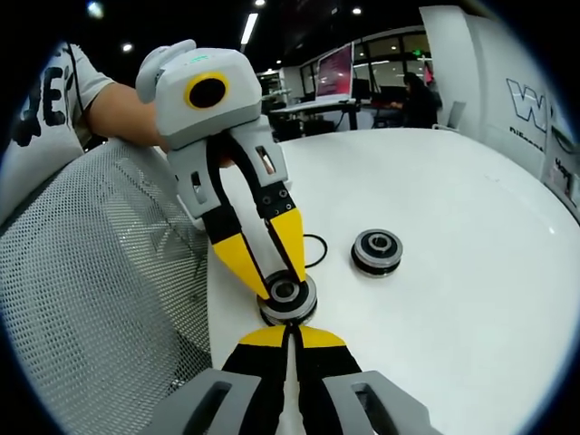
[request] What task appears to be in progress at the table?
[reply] Gripping a small round metal part
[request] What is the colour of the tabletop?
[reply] White
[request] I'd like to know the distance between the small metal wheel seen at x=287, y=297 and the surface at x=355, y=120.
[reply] 81.5 centimetres
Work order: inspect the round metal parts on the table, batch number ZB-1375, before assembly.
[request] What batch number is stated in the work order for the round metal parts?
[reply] ZB-1375
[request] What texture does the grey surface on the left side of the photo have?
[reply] It has a mesh texture with many small holes.
